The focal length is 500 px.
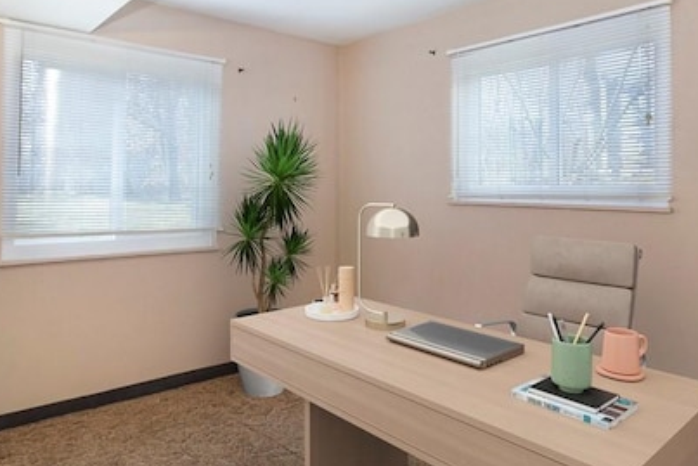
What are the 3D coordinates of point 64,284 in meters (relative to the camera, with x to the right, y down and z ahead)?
(-1.71, 0.31, 3.00)

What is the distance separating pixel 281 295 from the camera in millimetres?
3579

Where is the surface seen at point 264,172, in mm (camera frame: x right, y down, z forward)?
(-605, -434, 3542)

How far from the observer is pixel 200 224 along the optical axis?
3491 millimetres

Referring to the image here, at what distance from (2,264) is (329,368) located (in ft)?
7.27

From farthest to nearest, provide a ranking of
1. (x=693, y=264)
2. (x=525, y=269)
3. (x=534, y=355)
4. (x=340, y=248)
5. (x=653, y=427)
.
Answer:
(x=340, y=248)
(x=525, y=269)
(x=693, y=264)
(x=534, y=355)
(x=653, y=427)

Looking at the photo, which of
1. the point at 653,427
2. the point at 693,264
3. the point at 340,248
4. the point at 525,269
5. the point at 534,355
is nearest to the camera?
the point at 653,427

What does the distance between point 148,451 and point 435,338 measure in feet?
5.91

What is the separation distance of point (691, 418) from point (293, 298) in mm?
3082

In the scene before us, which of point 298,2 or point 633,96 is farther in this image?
point 298,2

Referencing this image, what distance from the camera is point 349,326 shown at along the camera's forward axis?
2.00 meters

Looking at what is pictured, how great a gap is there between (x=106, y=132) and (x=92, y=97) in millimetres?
219

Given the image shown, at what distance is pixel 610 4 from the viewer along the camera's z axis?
2.63 meters

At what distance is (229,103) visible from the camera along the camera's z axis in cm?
358

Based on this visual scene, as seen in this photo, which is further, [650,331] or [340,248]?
[340,248]

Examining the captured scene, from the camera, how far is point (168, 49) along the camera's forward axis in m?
3.25

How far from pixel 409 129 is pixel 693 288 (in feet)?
6.56

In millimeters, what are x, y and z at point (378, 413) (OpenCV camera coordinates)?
(82, 512, 1471)

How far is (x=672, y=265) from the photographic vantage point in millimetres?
2505

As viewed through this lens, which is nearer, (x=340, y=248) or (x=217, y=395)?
(x=217, y=395)

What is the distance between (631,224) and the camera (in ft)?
8.61

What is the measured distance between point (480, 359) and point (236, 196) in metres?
2.53

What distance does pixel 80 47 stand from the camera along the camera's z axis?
115 inches
